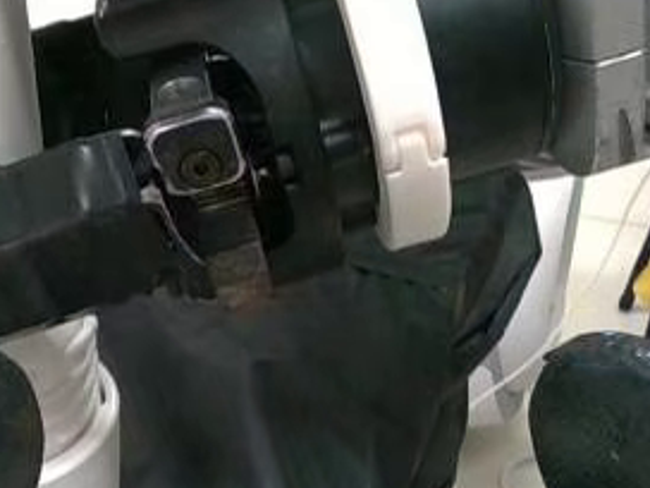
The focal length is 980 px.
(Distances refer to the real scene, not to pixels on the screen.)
How far is it from the spot at pixel 366,450 over to the spot at pixel 132,20? Use a full sentence.

Measured in 3D, the distance from the spot at pixel 366,450 to the spot at pixel 132,20 is 0.13 m.

Estimate how far the spot at pixel 373,436 lies from the spot at pixel 72,427 in the physical scene. Use a full sentence.

Taking depth into account, the spot at pixel 72,427 and the spot at pixel 373,436 are 0.09 m apart.

Of the spot at pixel 557,415 and the spot at pixel 433,309, which has the smaller depth? Use a full sentence.

Between the spot at pixel 557,415 and the spot at pixel 433,309, the one that comes first in depth is the spot at pixel 557,415.

Which object lies further away from the lens, the spot at pixel 72,427 or the spot at pixel 211,72? Use a full sentence.

Comparing the spot at pixel 211,72 and the spot at pixel 72,427, the more distant object is the spot at pixel 72,427.

How far do you reckon the spot at pixel 557,415 is from the spot at pixel 211,72? Use a full sentence.

Taking depth into account, the spot at pixel 557,415 and the spot at pixel 211,72 are 0.07 m apart.

